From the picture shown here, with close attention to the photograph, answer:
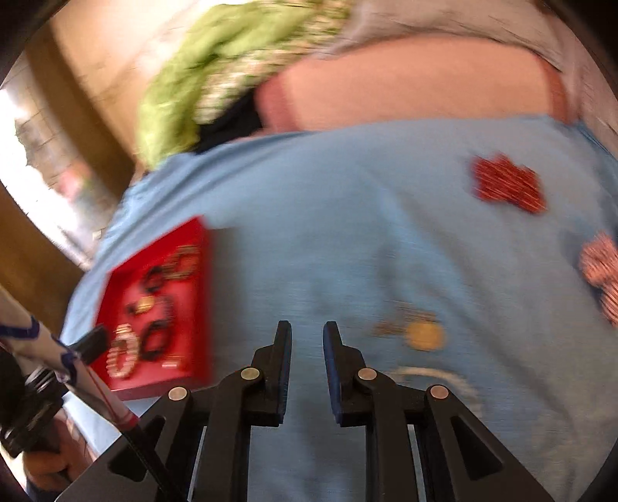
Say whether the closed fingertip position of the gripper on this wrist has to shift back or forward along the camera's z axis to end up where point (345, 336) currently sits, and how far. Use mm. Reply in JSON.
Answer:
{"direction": "forward", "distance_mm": 52}

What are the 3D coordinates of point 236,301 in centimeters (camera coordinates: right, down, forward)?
(-7.3, 3.6, 24.3)

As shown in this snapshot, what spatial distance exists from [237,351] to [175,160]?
2.013ft

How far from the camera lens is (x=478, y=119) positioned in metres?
0.306

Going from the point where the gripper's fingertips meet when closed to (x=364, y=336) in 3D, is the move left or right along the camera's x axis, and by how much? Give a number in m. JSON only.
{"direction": "right", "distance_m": 0.045}

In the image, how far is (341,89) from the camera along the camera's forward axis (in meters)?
0.395

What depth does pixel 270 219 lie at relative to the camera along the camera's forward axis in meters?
0.308

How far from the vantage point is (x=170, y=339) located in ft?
0.765

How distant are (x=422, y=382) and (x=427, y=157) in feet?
0.945

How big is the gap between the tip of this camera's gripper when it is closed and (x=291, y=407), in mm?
76

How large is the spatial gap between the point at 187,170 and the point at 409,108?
52.1 cm

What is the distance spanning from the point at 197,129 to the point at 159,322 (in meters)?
0.599

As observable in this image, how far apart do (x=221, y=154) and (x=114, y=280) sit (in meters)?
0.369

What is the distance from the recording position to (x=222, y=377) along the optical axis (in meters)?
0.193

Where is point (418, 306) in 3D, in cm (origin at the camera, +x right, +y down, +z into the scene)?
(9.2, 3.2, 17.4)

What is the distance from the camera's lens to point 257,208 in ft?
1.093

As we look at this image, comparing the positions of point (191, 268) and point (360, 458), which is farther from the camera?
point (191, 268)

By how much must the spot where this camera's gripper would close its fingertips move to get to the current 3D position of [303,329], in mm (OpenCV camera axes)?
(-3, 17, 69)

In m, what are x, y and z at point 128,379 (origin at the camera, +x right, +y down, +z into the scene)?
(-0.229, 0.146, 0.219)

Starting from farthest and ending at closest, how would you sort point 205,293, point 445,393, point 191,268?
point 191,268
point 205,293
point 445,393

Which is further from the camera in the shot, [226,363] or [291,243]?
[291,243]

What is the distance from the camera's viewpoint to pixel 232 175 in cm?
43.8

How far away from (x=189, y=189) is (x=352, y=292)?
44.5 cm

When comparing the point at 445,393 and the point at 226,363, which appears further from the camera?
the point at 226,363

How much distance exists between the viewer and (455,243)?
190 mm

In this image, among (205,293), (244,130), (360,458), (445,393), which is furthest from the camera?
(244,130)

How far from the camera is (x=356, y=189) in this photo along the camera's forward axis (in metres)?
0.284
